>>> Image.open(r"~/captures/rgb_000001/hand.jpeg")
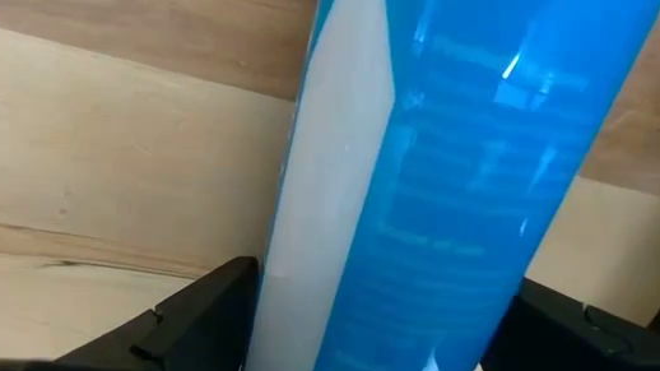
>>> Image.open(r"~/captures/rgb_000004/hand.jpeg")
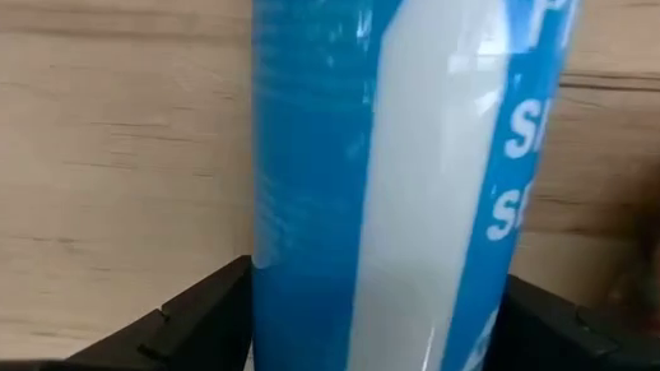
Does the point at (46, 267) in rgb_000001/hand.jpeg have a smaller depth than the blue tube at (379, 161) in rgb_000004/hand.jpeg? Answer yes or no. no
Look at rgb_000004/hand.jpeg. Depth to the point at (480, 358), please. 76 mm
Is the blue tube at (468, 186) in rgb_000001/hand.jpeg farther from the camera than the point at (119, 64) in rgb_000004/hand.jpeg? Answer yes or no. no
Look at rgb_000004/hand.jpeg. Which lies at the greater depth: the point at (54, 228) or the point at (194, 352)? the point at (54, 228)
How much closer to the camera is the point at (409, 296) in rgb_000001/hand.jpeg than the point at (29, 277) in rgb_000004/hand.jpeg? 33 mm
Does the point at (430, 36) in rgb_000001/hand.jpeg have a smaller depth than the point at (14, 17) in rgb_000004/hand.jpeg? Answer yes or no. yes
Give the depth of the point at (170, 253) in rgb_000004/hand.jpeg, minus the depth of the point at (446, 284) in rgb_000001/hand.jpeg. 32 mm
